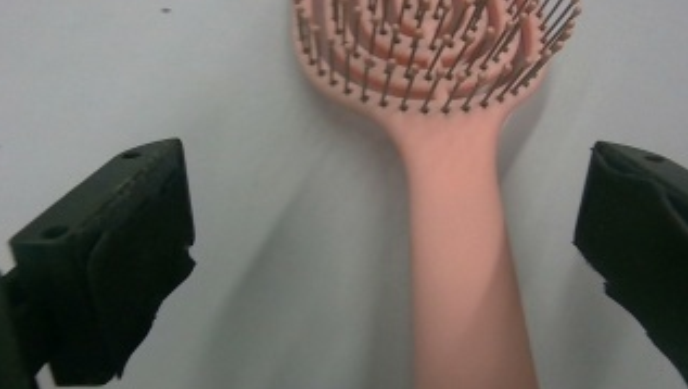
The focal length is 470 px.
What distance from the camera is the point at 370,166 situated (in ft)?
0.417

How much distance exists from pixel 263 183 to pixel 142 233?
5.0 cm

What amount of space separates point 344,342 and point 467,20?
0.088 metres

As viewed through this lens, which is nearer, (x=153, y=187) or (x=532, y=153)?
(x=153, y=187)

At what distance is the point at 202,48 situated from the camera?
5.40 inches

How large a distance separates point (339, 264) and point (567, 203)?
0.206 feet

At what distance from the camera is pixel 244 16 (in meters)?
0.140

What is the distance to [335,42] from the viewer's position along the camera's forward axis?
0.122 metres

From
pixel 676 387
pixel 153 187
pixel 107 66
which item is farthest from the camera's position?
pixel 107 66

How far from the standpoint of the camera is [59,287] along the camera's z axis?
6.5 centimetres

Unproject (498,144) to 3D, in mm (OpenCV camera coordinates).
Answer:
(43, -14, 129)

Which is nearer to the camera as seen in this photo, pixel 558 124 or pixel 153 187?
pixel 153 187

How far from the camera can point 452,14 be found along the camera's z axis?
122mm

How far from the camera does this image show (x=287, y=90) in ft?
0.438

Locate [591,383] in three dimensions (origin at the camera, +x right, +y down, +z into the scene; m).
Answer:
(0.060, 0.046, 0.114)

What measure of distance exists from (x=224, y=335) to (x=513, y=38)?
10.5 cm

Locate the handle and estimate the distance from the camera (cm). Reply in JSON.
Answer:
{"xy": [463, 283], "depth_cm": 9.0}

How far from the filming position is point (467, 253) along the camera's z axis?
92 millimetres
